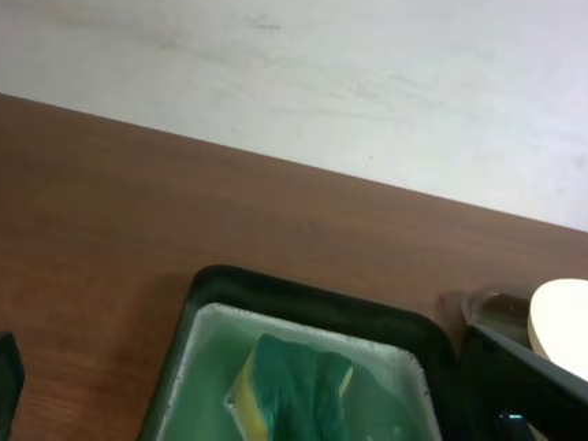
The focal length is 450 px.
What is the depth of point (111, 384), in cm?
27.5
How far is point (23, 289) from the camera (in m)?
0.327
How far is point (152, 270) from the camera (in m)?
0.375
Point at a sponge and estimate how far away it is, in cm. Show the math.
Position in the image: (291, 380)
Edge pixels: (233, 385), (342, 394)
Apparent size = √((342 - 233)² + (394 - 385)²) = 109 px
Physical size ≈ 6.6 cm
Depth = focal length × physical size / apparent size = 450 × 6.6 / 109 = 27.2 cm
